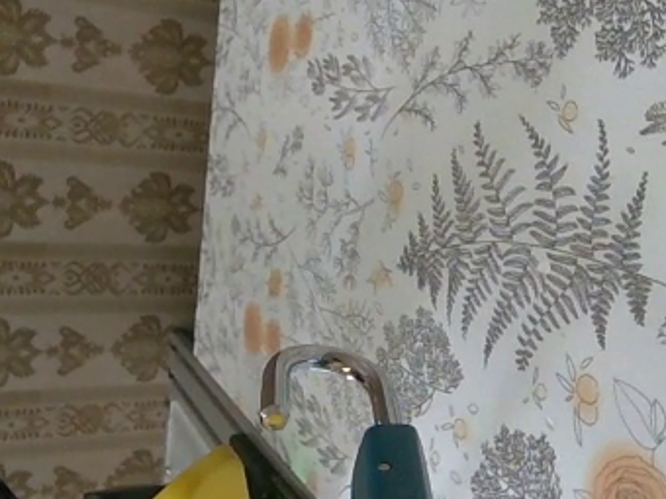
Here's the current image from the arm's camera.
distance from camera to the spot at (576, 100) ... 10.6 inches
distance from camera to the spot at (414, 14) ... 14.6 inches
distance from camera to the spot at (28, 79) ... 26.7 inches
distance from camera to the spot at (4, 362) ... 28.2 inches
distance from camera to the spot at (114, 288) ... 29.3 inches
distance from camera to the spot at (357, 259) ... 16.5 inches
